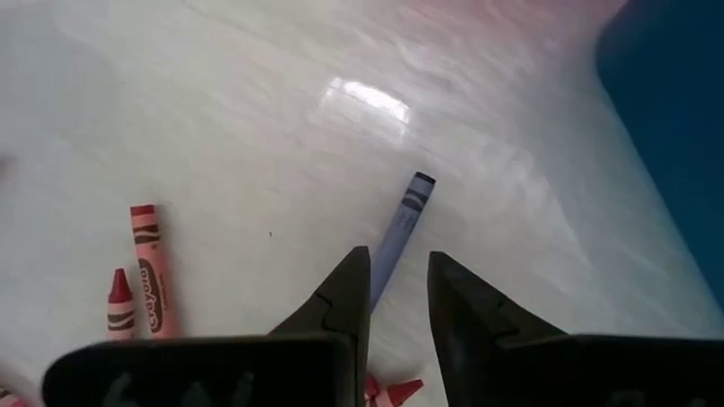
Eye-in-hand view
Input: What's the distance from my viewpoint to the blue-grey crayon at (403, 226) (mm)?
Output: 139
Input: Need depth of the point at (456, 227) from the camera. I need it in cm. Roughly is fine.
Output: 14
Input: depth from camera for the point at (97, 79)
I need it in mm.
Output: 165
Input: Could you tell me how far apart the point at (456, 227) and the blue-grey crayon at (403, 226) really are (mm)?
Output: 22
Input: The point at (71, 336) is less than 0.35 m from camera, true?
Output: Yes.
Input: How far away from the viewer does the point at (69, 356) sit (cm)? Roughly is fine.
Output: 4
